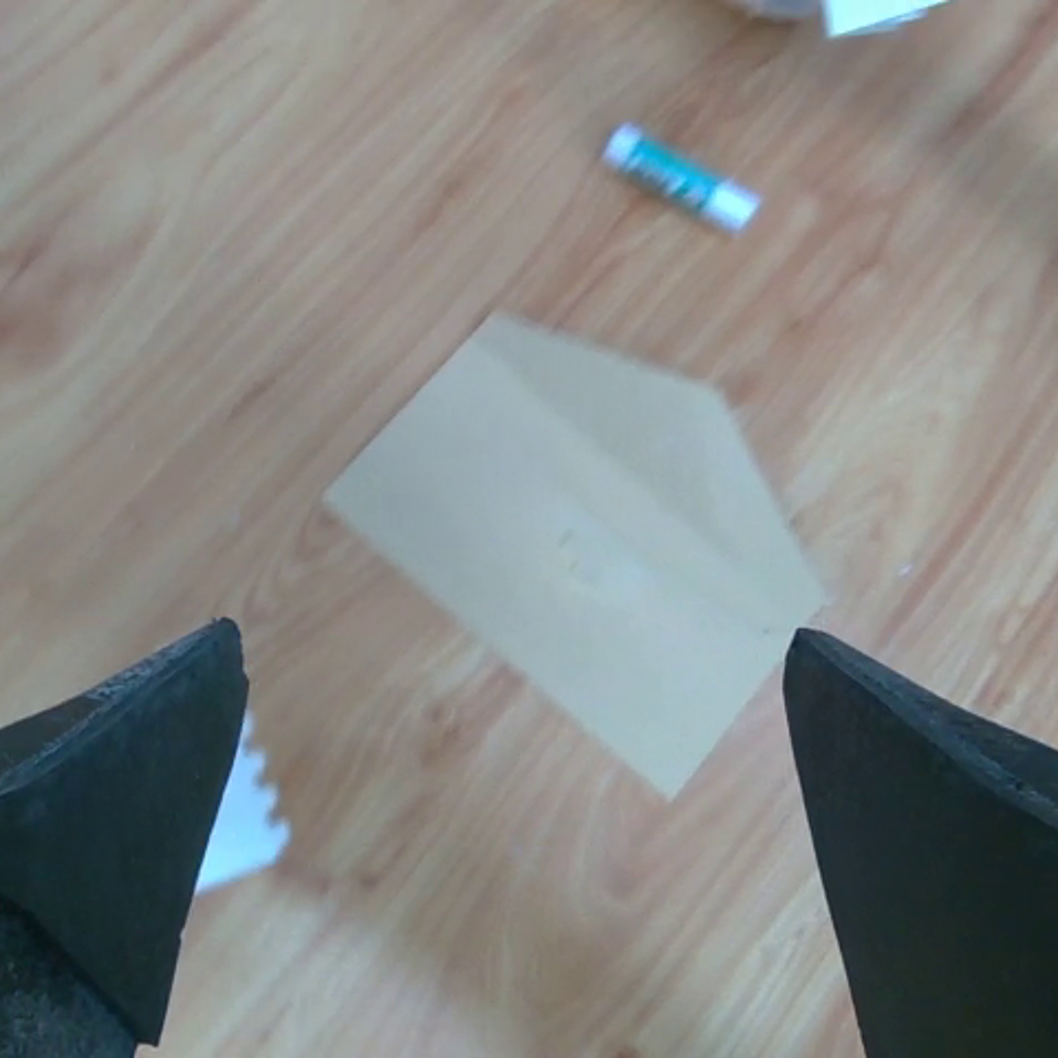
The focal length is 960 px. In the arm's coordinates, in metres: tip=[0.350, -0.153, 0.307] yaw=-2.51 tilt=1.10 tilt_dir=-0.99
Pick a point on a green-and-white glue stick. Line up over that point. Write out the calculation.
Green-and-white glue stick: pixel (644, 159)
Spot straight below the gripper: (435, 709)
Error right in the image ≈ 0.097 m
Error up in the image ≈ 0.280 m
Image right, in the arm's axes = (cos(yaw), sin(yaw)) = (cos(-2.51), sin(-2.51)) = (-0.807, -0.590)
Image up, in the arm's axes = (-sin(yaw), cos(yaw)) = (0.590, -0.807)
Move = error right × image right + error up × image up = 0.097 × (-0.807, -0.590) + 0.280 × (0.590, -0.807) = (0.087, -0.283) m
Goal = tip + move = (0.350, -0.153) + (0.087, -0.283) = (0.437, -0.436) m
Length of the move = √(0.087² + (-0.283)²) = 0.296 m
Lined up already (within 0.02 m)? 0.296 ≥ 0.02, so no
